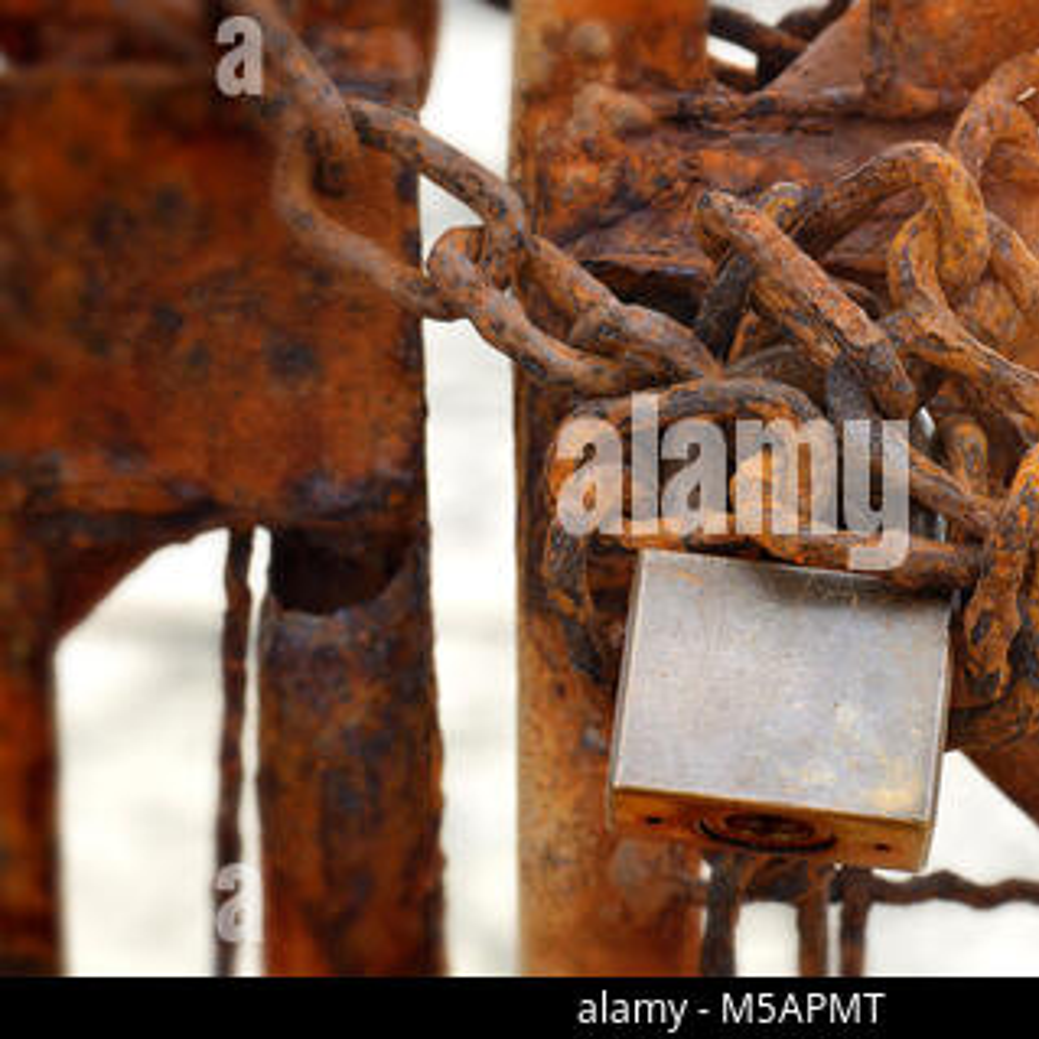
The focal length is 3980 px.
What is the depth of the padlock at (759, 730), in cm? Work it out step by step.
Edge pixels: (617, 694), (946, 739)
True size ≈ 5.9 cm
Apparent size = √((946 − 617)² + (739 − 694)²) = 332 px
Depth = focal length × true size ÷ apparent size = 3980 × 5.9 ÷ 332 = 70.7 cm
